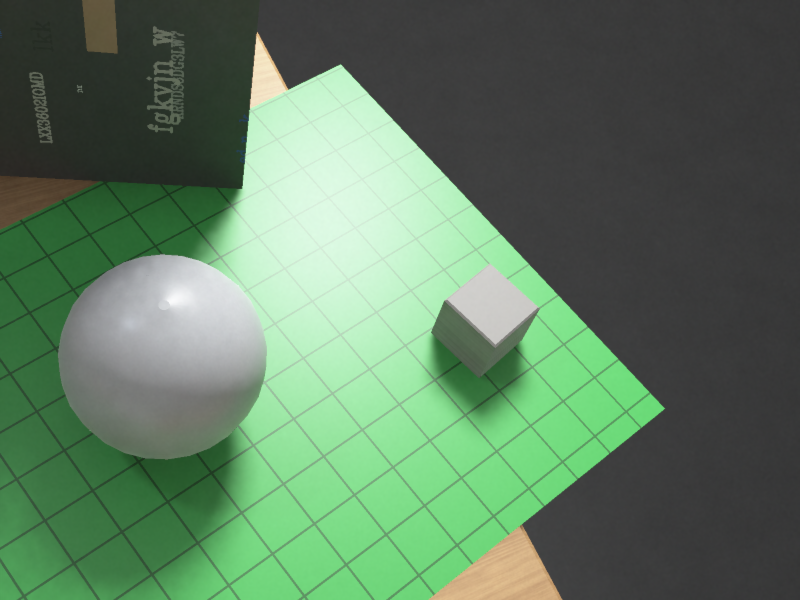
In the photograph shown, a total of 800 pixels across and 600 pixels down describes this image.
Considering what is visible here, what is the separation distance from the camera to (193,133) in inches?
15.86

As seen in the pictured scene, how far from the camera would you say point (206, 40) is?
362mm

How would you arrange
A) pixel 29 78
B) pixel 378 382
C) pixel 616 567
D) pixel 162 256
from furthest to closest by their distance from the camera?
pixel 616 567
pixel 378 382
pixel 29 78
pixel 162 256

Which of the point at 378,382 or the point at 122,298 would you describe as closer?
the point at 122,298

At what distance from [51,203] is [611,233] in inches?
49.08

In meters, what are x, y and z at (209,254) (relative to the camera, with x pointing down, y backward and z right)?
(-0.018, -0.417, -0.074)

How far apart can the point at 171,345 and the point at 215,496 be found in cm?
7.0

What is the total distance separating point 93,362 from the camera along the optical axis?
0.325m

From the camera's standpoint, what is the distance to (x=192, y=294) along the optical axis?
0.331m

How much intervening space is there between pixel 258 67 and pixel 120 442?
200 millimetres

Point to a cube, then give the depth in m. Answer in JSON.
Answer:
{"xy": [484, 320], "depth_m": 0.393}

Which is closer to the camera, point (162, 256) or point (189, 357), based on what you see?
point (189, 357)

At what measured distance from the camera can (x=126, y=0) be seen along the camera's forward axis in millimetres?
345

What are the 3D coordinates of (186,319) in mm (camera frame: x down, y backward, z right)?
(6, -326, -65)

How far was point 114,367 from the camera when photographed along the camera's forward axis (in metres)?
0.322

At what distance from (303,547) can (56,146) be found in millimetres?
175

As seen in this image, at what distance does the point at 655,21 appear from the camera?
6.014 feet

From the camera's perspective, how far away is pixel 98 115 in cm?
39.1
